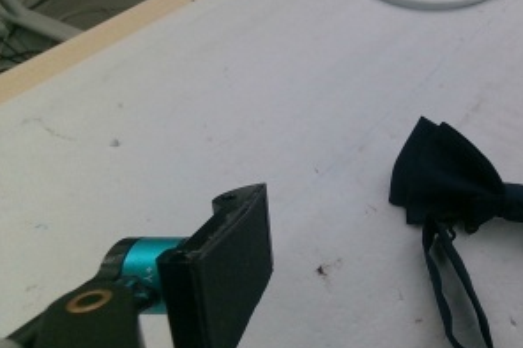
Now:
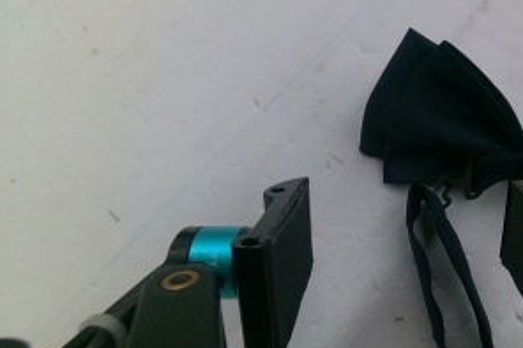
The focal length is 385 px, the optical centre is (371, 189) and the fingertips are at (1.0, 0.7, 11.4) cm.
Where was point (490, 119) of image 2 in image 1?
[477, 172]
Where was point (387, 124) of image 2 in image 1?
[408, 180]
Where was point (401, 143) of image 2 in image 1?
[417, 191]
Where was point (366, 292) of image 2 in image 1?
[393, 300]
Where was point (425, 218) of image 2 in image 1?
[437, 247]
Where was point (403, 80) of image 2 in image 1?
[418, 148]
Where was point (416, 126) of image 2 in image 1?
[427, 178]
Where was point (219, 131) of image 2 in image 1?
[290, 189]
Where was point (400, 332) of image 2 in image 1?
[419, 330]
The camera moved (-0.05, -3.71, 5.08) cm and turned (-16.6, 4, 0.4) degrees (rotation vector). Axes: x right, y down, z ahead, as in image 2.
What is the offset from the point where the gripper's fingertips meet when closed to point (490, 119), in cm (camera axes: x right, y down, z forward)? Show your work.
Same point in image 1: (477, 172)
Lens distortion: small
Without the rotation = (477, 172) rotated by (16.6, -4, -0.4) degrees = (453, 56)
Shift in y = 56 - 119 = -63 px
Pixels from centre = 56 - 189 = -133 px
Depth = (focal length × move down - pixels from centre × move ahead) / shift = (385 × (-3.71) - (-133) × 5.08) / (-63) = (-1428.35 - (-675.64)) / (-63) = -752.71 / (-63) = 11.9 cm
Right of the camera = (x - centre x) × depth / focal length = (490 - 371) × 11.9 / 385 = 3.7 cm
Down from the camera = (y - centre y) × depth / focal length = (119 - 189) × 11.9 / 385 = -2.2 cm
Offset = (right, down, depth) - fingertips = (3.7, -2.2, 11.9) - (1.0, 0.7, 11.4) = (2.7, -2.9, 0.5) cm
Would closing now pinch that exact spot? no
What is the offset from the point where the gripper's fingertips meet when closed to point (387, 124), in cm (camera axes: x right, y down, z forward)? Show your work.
Same point in image 1: (408, 180)
Lens distortion: small
Without the rotation = (408, 180) rotated by (16.6, -4, -0.4) degrees = (382, 64)
Shift in y = 64 - 124 = -60 px
Pixels from centre = 64 - 189 = -125 px
Depth = (focal length × move down - pixels from centre × move ahead) / shift = (385 × (-3.71) - (-125) × 5.08) / (-60) = (-1428.35 - (-635)) / (-60) = -793.35 / (-60) = 13.2 cm
Right of the camera = (x - centre x) × depth / focal length = (387 - 371) × 13.2 / 385 = 0.5 cm
Down from the camera = (y - centre y) × depth / focal length = (124 - 189) × 13.2 / 385 = -2.2 cm
Offset = (right, down, depth) - fingertips = (0.5, -2.2, 13.2) - (1.0, 0.7, 11.4) = (-0.5, -2.9, 1.8) cm
Would closing now pinch that exact spot? no
